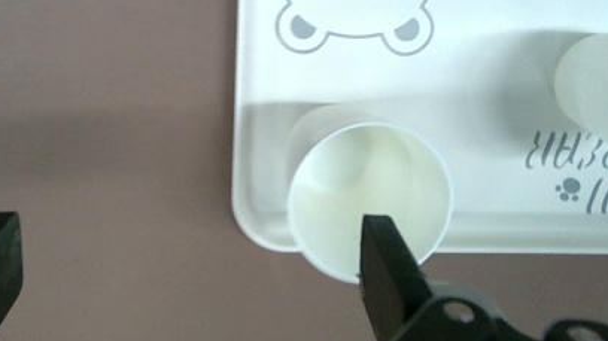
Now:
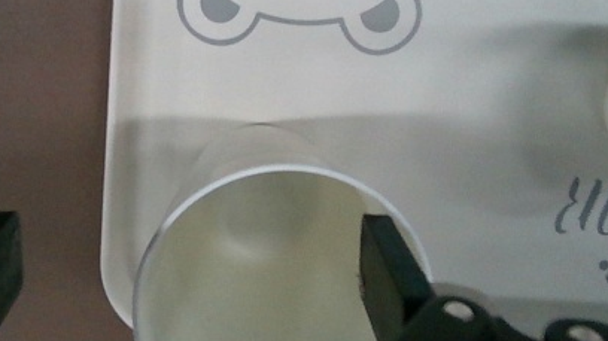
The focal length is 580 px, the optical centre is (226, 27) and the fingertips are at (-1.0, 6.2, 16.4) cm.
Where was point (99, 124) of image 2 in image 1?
[227, 108]
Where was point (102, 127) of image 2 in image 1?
[231, 110]
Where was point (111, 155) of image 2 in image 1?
[238, 128]
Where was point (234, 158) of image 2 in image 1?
[320, 128]
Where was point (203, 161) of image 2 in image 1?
[297, 131]
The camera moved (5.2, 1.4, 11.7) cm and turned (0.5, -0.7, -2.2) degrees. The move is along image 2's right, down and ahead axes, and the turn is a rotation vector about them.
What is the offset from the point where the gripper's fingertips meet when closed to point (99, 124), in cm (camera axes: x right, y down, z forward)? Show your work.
In image 1: (227, 108)
Lens distortion: small
Without the rotation = (227, 108) rotated by (-0.5, 0.7, 2.2) degrees = (231, 113)
Parallax in x = 231 - 99 = 132 px
Pixels from centre = 231 - 226 = 5 px
Depth = (focal length · move right - pixels from centre · move ahead) / parallax = (580 · 5.2 - 5 · 11.7) / 132 = (3016 - 58.5) / 132 = 2957.5 / 132 = 22.4 cm
Right of the camera = (x - centre x) · depth / focal length = (99 - 226) · 22.4 / 580 = -4.9 cm
Down from the camera = (y - centre y) · depth / focal length = (124 - 27) · 22.4 / 580 = 3.7 cm
From the fingertips = (right, down, depth) - fingertips = (-4.9, 3.7, 22.4) - (-1.0, 6.2, 16.4) = (-3.9, -2.5, 6.0) cm
Would the fingertips close on that exact spot? no
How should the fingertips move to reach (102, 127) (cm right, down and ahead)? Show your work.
In image 1: (231, 110)
Lens distortion: small
Without the rotation = (231, 110) rotated by (-0.5, 0.7, 2.2) degrees = (235, 115)
Parallax in x = 235 - 102 = 133 px
Pixels from centre = 235 - 226 = 9 px
Depth = (focal length · move right - pixels from centre · move ahead) / parallax = (580 · 5.2 - 9 · 11.7) / 133 = (3016 - 105.3) / 133 = 2910.7 / 133 = 21.9 cm
Right of the camera = (x - centre x) · depth / focal length = (102 - 226) · 21.9 / 580 = -4.7 cm
Down from the camera = (y - centre y) · depth / focal length = (127 - 27) · 21.9 / 580 = 3.8 cm
From the fingertips = (right, down, depth) - fingertips = (-4.7, 3.8, 21.9) - (-1.0, 6.2, 16.4) = (-3.7, -2.4, 5.5) cm
Would the fingertips close on that exact spot? no
